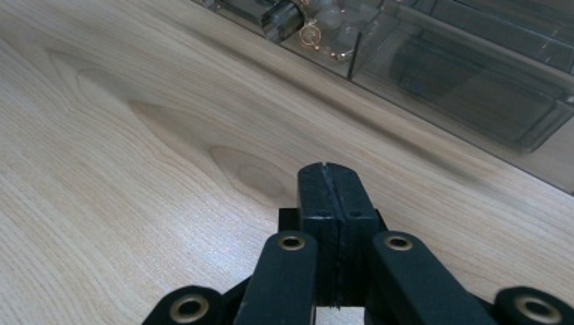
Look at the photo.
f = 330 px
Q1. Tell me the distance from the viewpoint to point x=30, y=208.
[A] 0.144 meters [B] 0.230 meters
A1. A

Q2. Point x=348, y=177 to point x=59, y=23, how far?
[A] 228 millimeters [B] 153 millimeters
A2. A

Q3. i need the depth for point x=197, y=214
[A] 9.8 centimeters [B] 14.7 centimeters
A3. B

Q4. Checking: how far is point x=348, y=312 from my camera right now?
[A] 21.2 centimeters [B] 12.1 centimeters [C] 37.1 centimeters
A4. B

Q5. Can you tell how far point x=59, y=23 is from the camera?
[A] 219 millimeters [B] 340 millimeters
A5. A

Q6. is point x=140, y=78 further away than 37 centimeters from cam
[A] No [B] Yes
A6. A

